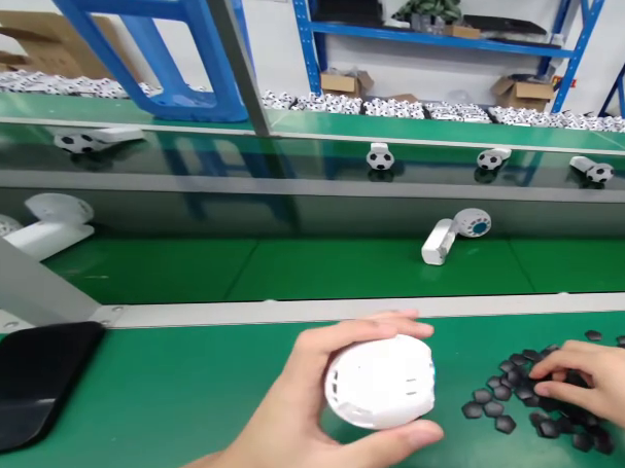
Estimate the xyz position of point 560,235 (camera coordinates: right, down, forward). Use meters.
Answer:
(0.432, -0.009, 0.479)

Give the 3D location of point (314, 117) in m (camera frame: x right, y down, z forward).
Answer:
(0.050, -1.113, 2.705)

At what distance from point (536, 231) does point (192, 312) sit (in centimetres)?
54.4

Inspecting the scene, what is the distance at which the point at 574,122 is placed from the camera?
1.80 m

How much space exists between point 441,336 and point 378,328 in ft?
0.74

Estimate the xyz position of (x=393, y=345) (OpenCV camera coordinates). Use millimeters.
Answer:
(39, 79, 165)

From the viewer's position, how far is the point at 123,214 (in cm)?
74.1

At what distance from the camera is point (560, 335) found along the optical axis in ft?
0.96

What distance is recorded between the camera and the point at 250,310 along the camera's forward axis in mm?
442

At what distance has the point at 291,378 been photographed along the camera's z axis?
6.56 inches

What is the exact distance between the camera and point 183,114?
116.5cm

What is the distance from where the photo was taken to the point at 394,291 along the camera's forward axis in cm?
43.7

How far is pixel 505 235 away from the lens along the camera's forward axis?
1.651 ft

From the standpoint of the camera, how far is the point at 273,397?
17.4 cm
